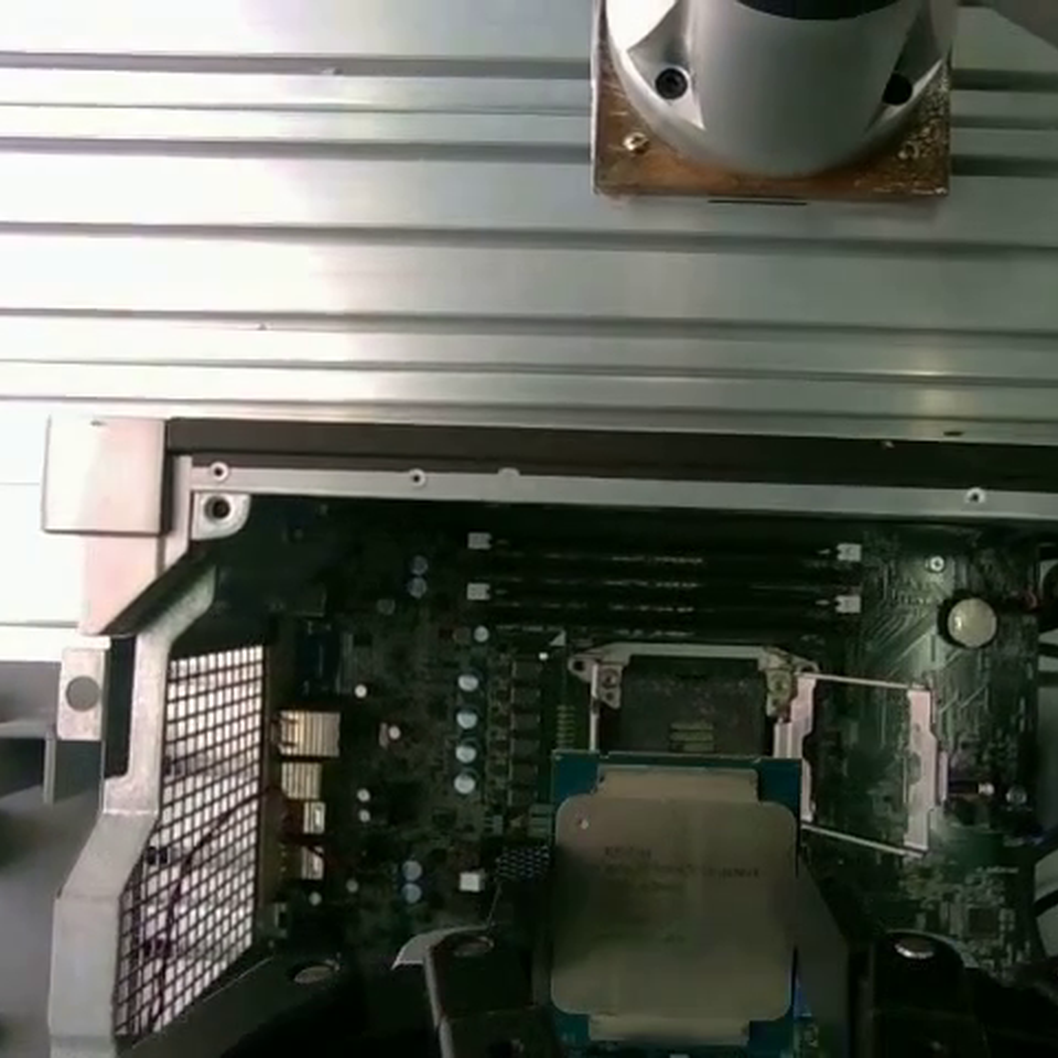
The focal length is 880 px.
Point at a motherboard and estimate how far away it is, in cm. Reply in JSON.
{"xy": [466, 644], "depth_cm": 36.1}
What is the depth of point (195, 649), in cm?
24.7
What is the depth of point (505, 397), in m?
0.390
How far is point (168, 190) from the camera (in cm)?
39.7
